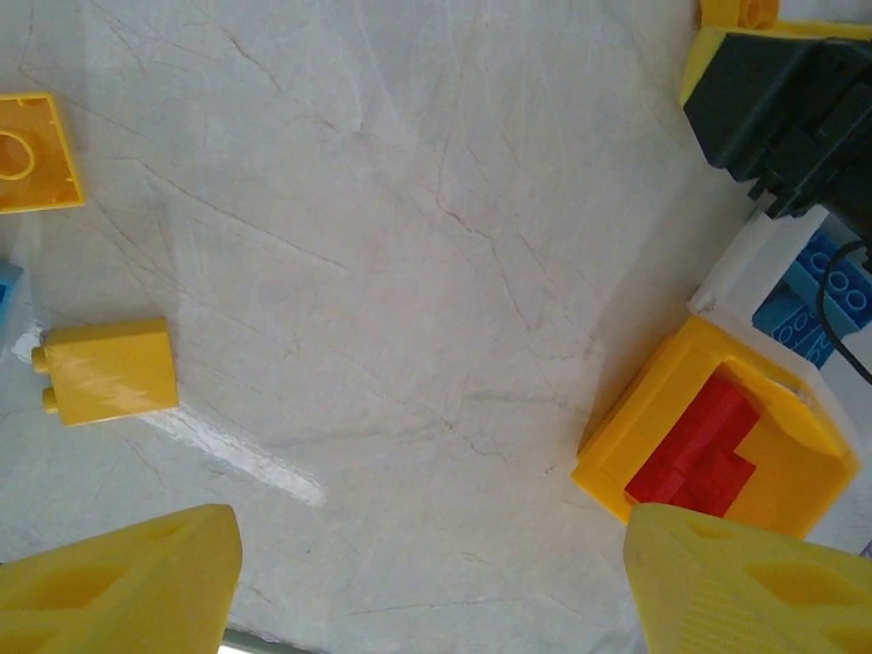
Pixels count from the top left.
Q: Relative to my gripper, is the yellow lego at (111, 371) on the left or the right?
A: Left for the yellow lego at (111, 371).
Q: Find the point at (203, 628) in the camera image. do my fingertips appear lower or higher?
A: In the camera image, the fingertips appear higher than the point at (203, 628).
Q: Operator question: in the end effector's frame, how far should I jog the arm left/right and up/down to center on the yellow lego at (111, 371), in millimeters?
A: Go 113 millimeters to the left and 24 millimeters down.
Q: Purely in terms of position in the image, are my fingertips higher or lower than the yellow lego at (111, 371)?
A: In the image, the fingertips appear lower than the yellow lego at (111, 371).
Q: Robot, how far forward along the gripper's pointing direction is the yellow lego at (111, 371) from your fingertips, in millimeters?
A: 95 millimeters in the pointing direction.
